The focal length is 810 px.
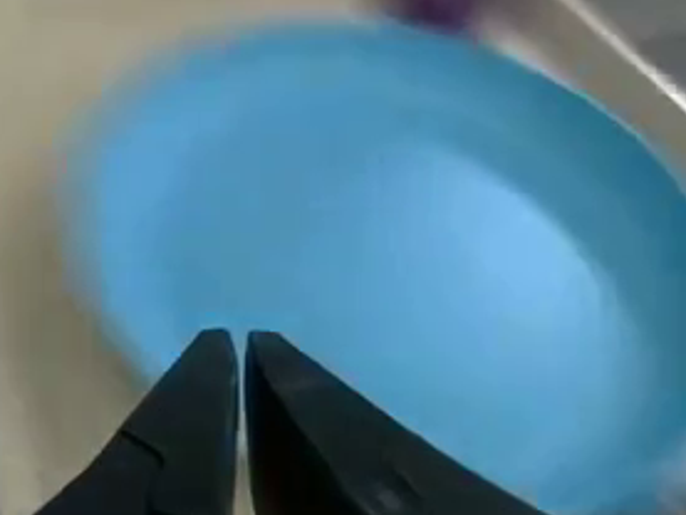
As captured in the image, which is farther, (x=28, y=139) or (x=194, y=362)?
(x=28, y=139)

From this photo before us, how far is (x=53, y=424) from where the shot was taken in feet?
0.85

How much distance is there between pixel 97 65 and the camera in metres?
0.39

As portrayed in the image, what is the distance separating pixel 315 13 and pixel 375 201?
15.6cm

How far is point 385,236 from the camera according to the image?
1.116 feet

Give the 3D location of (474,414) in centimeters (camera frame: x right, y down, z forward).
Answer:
(4.5, 5.6, 30.5)

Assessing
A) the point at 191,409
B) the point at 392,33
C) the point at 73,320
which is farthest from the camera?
the point at 392,33

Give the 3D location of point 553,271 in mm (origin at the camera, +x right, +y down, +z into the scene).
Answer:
(82, 5, 349)

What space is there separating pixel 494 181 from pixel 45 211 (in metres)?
0.20

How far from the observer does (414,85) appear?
387mm

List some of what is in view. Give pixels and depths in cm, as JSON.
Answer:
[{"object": "plate", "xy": [429, 256], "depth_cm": 33.9}]

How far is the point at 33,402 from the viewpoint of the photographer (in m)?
0.26

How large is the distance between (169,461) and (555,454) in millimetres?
256

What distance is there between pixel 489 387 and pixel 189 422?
24.9 cm

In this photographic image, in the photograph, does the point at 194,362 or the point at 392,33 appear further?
the point at 392,33

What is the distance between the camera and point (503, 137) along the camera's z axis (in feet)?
1.26

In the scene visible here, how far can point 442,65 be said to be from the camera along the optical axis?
0.39m

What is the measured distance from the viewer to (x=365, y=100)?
37.9cm
